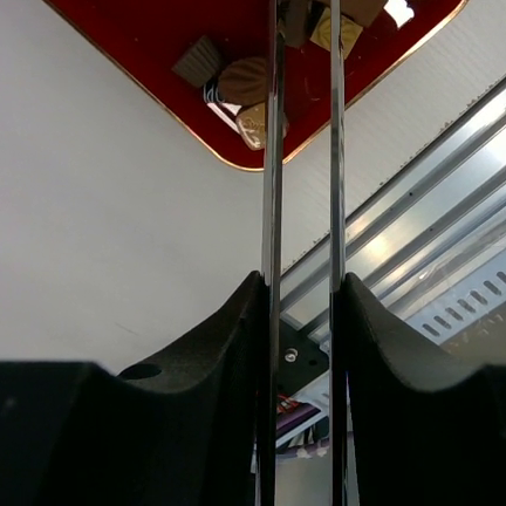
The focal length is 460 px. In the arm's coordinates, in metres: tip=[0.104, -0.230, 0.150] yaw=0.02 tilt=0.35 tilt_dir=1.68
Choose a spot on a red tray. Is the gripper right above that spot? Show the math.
Red tray: at (143, 1)
Going straight down, the gripper lands at: (312, 138)
Error right in the image ≈ -0.086 m
Error up in the image ≈ 0.073 m
Image right, in the arm's axes = (cos(yaw), sin(yaw)) = (cos(0.02), sin(0.02)) = (1.000, 0.020)
Image up, in the arm's axes = (-sin(yaw), cos(yaw)) = (-0.020, 1.000)
Move = error right × image right + error up × image up = -0.086 × (1.000, 0.020) + 0.073 × (-0.020, 1.000) = (-0.087, 0.071) m
New position = tip + move = (0.104, -0.230) + (-0.087, 0.071) = (0.017, -0.159) m
Distance to move = √((-0.087)² + 0.071²) = 0.112 m
Lined up (within 0.02 m)? 0.112 ≥ 0.02, so no
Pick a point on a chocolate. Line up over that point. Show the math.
Chocolate: at (200, 63)
Going straight down, the gripper lands at: (312, 138)
Error right in the image ≈ -0.056 m
Error up in the image ≈ 0.045 m
Image right, in the arm's axes = (cos(yaw), sin(yaw)) = (cos(0.02), sin(0.02)) = (1.000, 0.020)
Image up, in the arm's axes = (-sin(yaw), cos(yaw)) = (-0.020, 1.000)
Move = error right × image right + error up × image up = -0.056 × (1.000, 0.020) + 0.045 × (-0.020, 1.000) = (-0.057, 0.044) m
New position = tip + move = (0.104, -0.230) + (-0.057, 0.044) = (0.047, -0.186) m
Distance to move = √((-0.057)² + 0.044²) = 0.072 m
Already lined up (within 0.02 m)? 0.072 ≥ 0.02, so no
